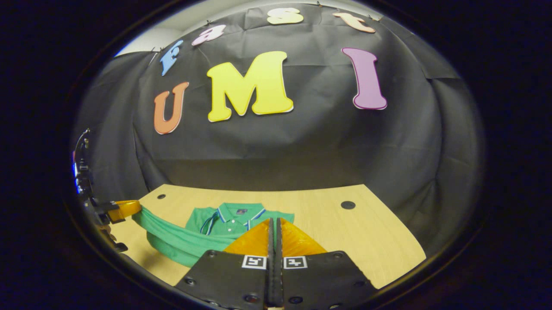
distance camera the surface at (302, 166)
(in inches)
19.8 inches
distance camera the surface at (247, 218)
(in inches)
15.0 inches
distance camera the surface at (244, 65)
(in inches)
16.7 inches
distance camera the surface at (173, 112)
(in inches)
19.9 inches
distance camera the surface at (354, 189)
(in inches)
19.6 inches
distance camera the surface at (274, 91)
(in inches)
17.1 inches
